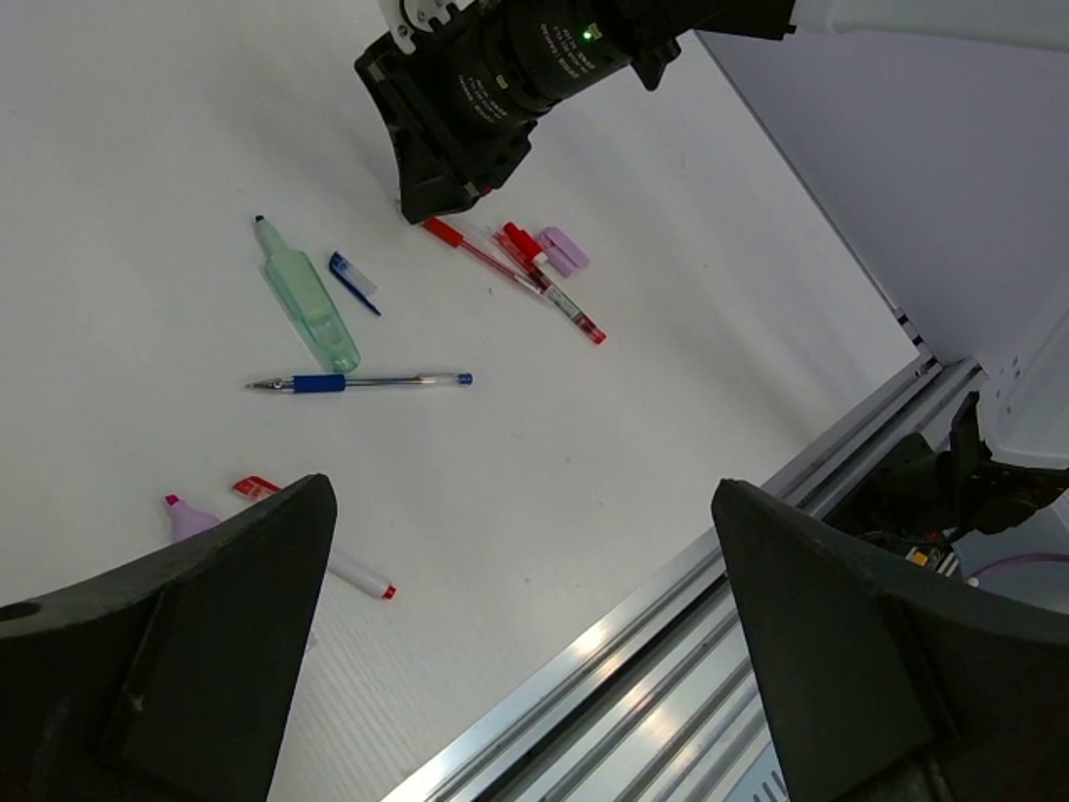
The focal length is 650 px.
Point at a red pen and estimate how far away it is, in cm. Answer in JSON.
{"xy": [518, 243], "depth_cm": 49.4}
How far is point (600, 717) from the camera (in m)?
0.386
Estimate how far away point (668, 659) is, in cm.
42.4
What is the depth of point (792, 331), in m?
0.630
